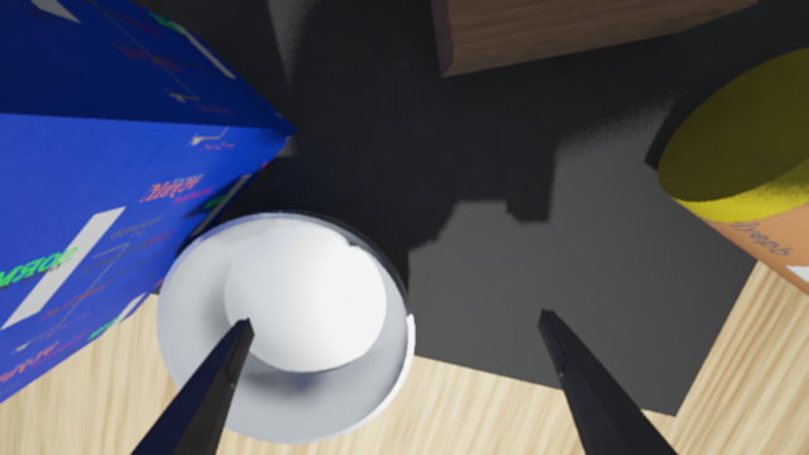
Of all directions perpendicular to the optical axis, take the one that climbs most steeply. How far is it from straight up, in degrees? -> 76°.
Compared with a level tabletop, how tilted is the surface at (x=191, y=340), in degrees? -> 76°.
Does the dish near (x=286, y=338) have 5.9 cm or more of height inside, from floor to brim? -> No.
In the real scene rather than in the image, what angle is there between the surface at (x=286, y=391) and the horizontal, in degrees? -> 63°.
